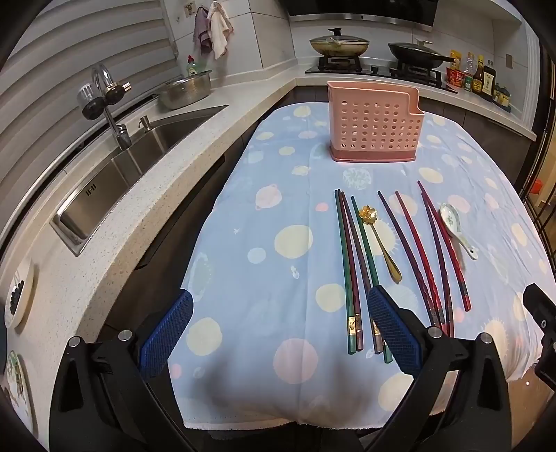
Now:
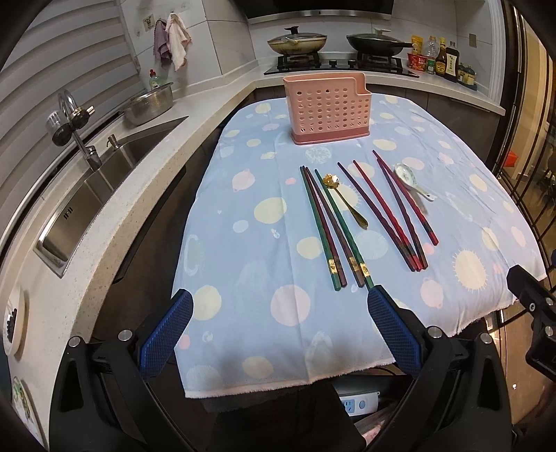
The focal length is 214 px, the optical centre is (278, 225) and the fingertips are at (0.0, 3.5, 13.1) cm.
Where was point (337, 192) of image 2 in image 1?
[373, 230]
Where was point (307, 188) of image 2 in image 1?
[339, 219]
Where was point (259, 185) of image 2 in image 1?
[285, 206]
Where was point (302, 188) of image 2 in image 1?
[334, 219]
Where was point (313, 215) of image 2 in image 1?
[342, 256]
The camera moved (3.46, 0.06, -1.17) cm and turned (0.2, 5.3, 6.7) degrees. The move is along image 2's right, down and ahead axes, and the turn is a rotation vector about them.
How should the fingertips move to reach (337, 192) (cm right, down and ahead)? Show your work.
Match in image 1: (373, 230)
Lens distortion: too large to triangulate
Estimated depth ≈ 33.4 cm
Right of the camera ≈ 9.6 cm
Down from the camera ≈ -5.4 cm
Offset = (right, down, depth) − fingertips = (9.6, -5.4, 33.4) − (0.0, 3.5, 13.1) = (9.6, -8.9, 20.3) cm
Would closing now pinch that exact spot? no
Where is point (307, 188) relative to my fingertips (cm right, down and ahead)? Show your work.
Match in image 1: (339, 219)
Lens distortion: too large to triangulate
Estimated depth ≈ 34.5 cm
Right of the camera = (x − centre x) × depth / focal length = (307 − 278) × 34.5 / 214 = 4.7 cm
Down from the camera = (y − centre y) × depth / focal length = (188 − 225) × 34.5 / 214 = -6.0 cm
Offset = (right, down, depth) − fingertips = (4.7, -6.0, 34.5) − (0.0, 3.5, 13.1) = (4.7, -9.5, 21.4) cm
Would closing now pinch that exact spot? no
